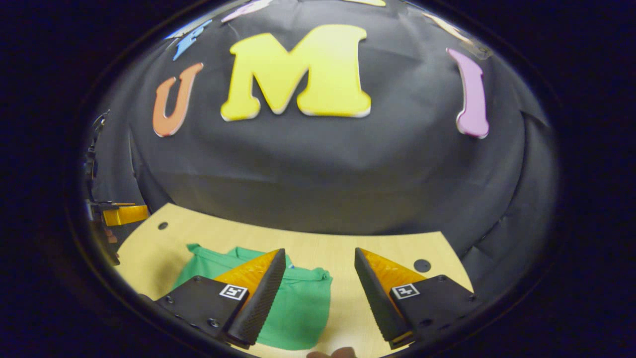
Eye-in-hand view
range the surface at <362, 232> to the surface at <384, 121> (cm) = 33.9
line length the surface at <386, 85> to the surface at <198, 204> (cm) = 67.0
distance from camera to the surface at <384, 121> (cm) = 27.9
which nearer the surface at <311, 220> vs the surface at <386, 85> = surface at <386, 85>
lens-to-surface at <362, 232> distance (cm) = 43.1
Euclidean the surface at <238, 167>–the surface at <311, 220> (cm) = 24.4
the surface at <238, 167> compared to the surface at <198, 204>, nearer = surface at <238, 167>
